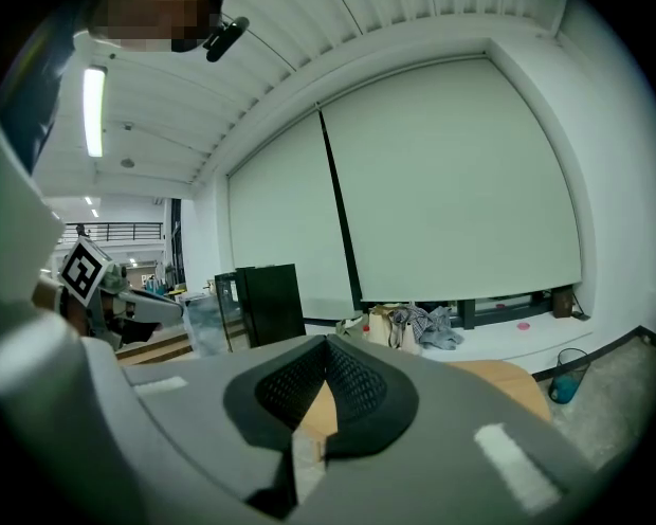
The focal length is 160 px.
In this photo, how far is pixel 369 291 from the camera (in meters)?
1.234

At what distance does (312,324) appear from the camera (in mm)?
1630

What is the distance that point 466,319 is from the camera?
87.0 centimetres

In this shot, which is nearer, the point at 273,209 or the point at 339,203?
the point at 339,203

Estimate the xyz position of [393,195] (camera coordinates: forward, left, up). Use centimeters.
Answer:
(104.6, -46.7, 47.9)

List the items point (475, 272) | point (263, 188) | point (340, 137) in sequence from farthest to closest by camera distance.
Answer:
point (263, 188) > point (340, 137) > point (475, 272)

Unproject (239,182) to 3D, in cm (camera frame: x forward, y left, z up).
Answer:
(195.6, 125.8, 112.8)

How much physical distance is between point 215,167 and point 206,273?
5.599ft

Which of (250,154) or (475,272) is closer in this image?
(475,272)

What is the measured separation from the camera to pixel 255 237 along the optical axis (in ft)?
5.965

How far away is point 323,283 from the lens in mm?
1392

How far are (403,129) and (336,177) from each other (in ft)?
2.153

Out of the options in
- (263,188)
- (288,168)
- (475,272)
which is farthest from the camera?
(263,188)

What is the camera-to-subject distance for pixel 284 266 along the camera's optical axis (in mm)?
953

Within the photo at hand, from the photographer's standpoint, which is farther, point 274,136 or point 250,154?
point 250,154

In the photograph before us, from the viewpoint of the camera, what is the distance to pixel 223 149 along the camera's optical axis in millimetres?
1684

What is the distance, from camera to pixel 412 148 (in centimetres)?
91.3

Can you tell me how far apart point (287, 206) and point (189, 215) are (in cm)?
284.5

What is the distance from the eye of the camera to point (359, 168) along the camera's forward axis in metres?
1.143

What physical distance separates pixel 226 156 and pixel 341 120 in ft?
5.266

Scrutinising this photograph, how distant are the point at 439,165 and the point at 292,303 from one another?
1330mm

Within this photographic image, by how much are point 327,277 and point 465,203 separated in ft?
3.804

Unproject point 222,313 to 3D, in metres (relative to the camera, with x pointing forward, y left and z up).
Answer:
(0.894, 0.669, -0.332)
